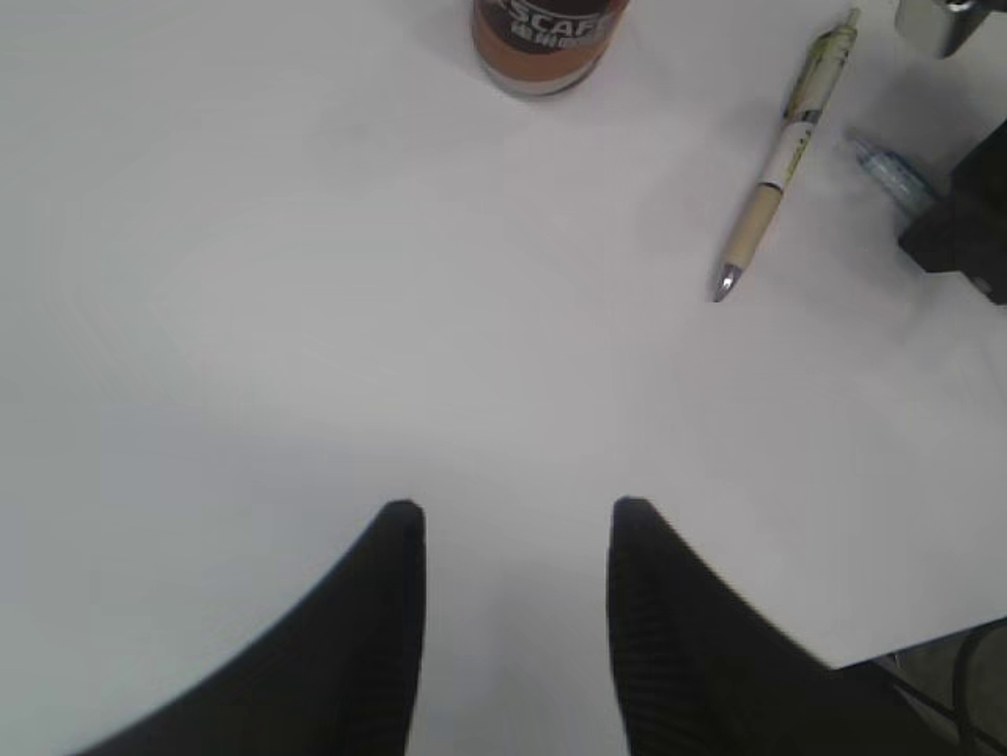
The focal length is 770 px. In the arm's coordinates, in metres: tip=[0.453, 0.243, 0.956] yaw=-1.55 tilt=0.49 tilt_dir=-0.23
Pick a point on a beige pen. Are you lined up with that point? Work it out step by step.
Beige pen: at (784, 153)
Where the gripper would land: (449, 481)
Error right in the image ≈ 0.144 m
Error up in the image ≈ 0.141 m
Image right, in the arm's axes = (cos(yaw), sin(yaw)) = (cos(-1.55), sin(-1.55)) = (0.021, -1.000)
Image up, in the arm's axes = (-sin(yaw), cos(yaw)) = (1.000, 0.021)
Move = error right × image right + error up × image up = 0.144 × (0.021, -1.000) + 0.141 × (1.000, 0.021) = (0.144, -0.141) m
New position = tip + move = (0.453, 0.243) + (0.144, -0.141) = (0.597, 0.102) m
Length of the move = √(0.144² + (-0.141)²) = 0.202 m
Lined up (within 0.02 m)? 0.202 ≥ 0.02, so no
